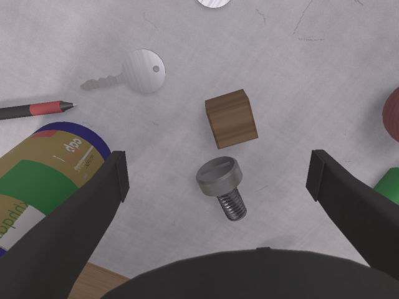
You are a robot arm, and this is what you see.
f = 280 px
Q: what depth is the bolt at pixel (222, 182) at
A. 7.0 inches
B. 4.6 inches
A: A. 7.0 inches
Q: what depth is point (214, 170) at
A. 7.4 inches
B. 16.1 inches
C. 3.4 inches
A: A. 7.4 inches
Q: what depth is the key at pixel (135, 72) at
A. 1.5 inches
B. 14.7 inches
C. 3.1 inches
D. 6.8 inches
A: D. 6.8 inches
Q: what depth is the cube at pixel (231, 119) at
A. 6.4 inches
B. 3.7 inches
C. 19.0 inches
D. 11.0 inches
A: A. 6.4 inches
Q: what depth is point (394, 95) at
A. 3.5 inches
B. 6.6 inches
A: B. 6.6 inches
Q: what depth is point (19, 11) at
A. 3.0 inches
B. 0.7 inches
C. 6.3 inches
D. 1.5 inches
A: C. 6.3 inches
